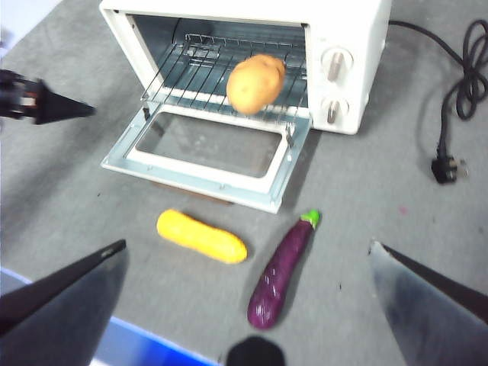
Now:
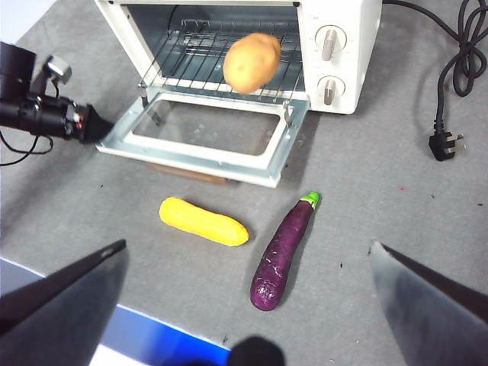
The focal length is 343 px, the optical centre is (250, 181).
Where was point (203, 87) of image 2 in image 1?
[207, 99]
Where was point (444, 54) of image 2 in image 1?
[447, 77]
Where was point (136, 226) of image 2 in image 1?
[132, 238]
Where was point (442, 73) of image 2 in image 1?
[446, 97]
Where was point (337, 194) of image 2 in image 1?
[337, 213]
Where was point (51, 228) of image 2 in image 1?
[45, 236]
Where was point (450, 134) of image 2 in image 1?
[452, 159]
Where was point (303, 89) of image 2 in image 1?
[306, 106]
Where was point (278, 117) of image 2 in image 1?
[280, 135]
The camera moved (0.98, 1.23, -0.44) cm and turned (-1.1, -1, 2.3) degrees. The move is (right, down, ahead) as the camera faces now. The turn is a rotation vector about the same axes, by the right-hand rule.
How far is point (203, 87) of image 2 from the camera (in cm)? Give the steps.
Match in image 1: (207, 99)
Lens distortion: small
Without the rotation = (207, 99) rotated by (1.1, 1, -2.3) degrees = (209, 94)
Parallax in y = 94 − 87 = 7 px, too small to triangulate
Depth by eye ≈ 56.2 cm
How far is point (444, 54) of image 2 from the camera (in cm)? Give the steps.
Match in image 1: (447, 77)
Lens distortion: small
Without the rotation = (447, 77) rotated by (1.1, 1, -2.3) degrees = (452, 61)
Parallax in x = 452 − 444 = 8 px, too small to triangulate
Depth by eye ≈ 55.5 cm
